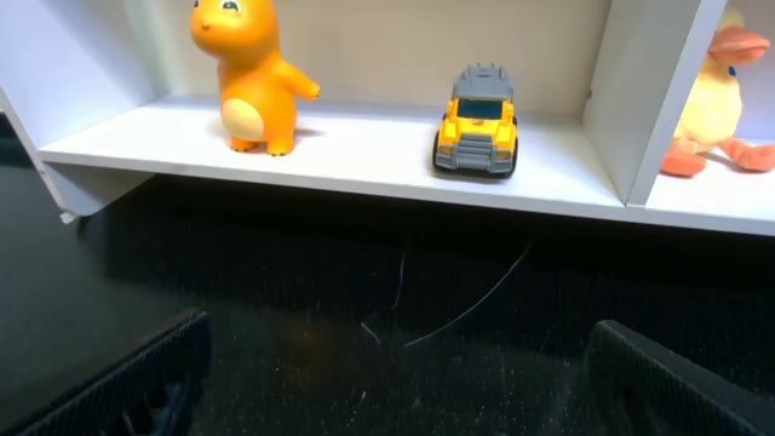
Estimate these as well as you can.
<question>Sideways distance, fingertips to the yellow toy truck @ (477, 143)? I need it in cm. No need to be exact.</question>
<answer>6 to the right</answer>
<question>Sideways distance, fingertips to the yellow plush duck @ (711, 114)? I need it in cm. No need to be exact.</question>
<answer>24 to the right</answer>
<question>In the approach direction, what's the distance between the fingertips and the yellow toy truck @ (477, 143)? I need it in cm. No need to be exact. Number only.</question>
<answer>21</answer>
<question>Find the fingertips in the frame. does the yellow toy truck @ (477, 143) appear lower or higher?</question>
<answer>higher</answer>
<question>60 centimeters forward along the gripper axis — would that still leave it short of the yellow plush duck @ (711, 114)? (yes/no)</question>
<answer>no</answer>
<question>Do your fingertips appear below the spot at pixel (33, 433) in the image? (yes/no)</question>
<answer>no</answer>
